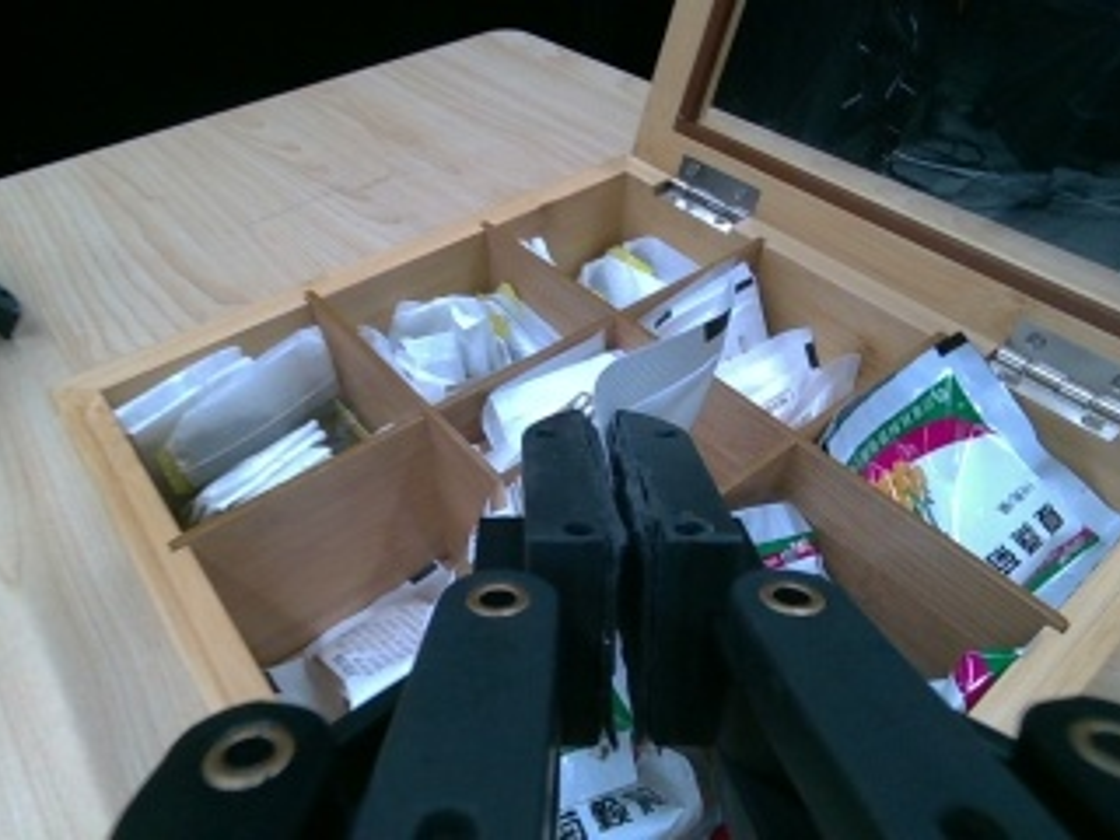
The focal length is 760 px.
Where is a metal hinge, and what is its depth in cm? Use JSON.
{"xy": [1072, 379], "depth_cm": 21.4}
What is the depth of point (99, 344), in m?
0.349
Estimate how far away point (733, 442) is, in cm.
21.8
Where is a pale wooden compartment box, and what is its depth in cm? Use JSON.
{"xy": [887, 271], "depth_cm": 24.7}
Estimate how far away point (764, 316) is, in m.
0.277
